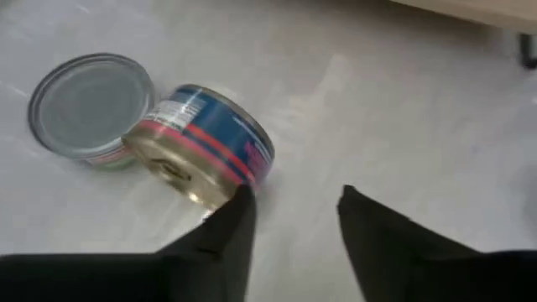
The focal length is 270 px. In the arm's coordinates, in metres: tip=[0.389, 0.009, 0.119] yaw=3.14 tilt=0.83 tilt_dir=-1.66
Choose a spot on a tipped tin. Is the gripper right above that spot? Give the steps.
Tipped tin: at (205, 155)
Spot straight below the gripper: (272, 242)
Gap right in the image ~ -0.040 m
Gap up in the image ~ 0.026 m
Image right, in the arm's axes = (cos(yaw), sin(yaw)) = (cos(3.14), sin(3.14)) = (-1.000, 0.002)
Image up, in the arm's axes = (-sin(yaw), cos(yaw)) = (-0.002, -1.000)
Move = gap right * image right + gap up * image up = -0.040 * (-1.000, 0.002) + 0.026 * (-0.002, -1.000) = (0.040, -0.026) m
Target = tip + move = (0.389, 0.009) + (0.040, -0.026) = (0.429, -0.017) m
Distance to move = sqrt(0.040**2 + (-0.026)**2) = 0.048 m
Lined up (within 0.02 m)? 0.048 >= 0.02, so no
